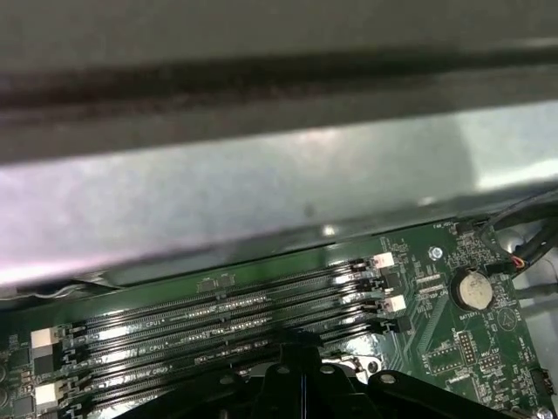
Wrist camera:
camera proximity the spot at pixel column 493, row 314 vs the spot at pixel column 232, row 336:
The spot at pixel column 232, row 336.
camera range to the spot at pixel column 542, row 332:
20.9 centimetres.
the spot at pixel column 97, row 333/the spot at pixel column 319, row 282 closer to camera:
The spot at pixel column 97, row 333.
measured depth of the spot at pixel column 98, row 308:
15.3 centimetres.
